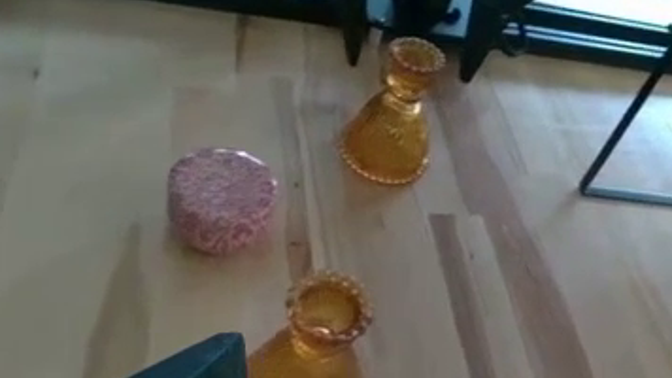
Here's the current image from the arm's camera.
Query: I'd like to know which is nearer the camera: the amber flask-shaped holder at (384, 142) or the mauve patterned round holder at (219, 182).
Result: The mauve patterned round holder.
Query: how wide is the mauve patterned round holder at (219, 182), more than 0.08m? (yes/no)
Result: No.
Query: For the log: distance between the mauve patterned round holder at (219, 182) and the amber flask-shaped holder at (384, 142) (metres)?
Result: 0.129m.
